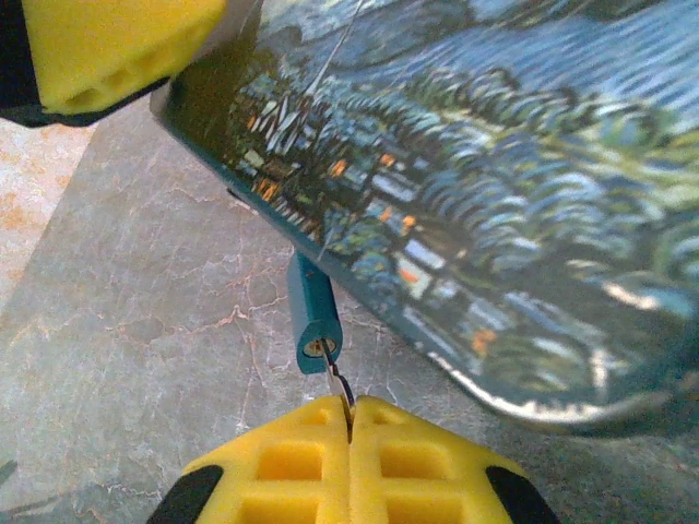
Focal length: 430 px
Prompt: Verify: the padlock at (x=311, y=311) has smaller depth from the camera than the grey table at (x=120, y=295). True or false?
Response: True

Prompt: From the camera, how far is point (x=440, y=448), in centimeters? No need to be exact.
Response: 7

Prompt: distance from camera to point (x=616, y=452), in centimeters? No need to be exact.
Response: 9

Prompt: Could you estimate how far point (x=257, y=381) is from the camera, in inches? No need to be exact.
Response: 7

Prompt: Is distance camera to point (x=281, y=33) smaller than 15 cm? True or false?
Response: True

